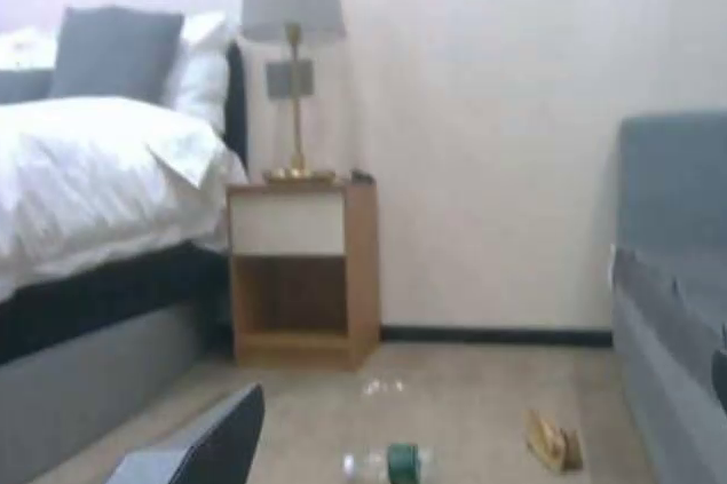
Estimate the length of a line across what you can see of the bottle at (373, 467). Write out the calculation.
Physical size ≈ 17.3 cm
Opposite edges: (342, 467), (432, 467)
Size in pixels = 432 - 342 = 90 px
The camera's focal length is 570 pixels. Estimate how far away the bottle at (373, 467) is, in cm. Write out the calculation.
Distance = focal length × physical size / size in pixels = 570 × 17.3 / 90 = 109.6 cm
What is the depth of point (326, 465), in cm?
118.3
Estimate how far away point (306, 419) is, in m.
1.407
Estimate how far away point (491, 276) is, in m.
1.978
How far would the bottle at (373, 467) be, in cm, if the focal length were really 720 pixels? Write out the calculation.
Distance = focal length × physical size / size in pixels = 720 × 17.3 / 90 = 138.4 cm
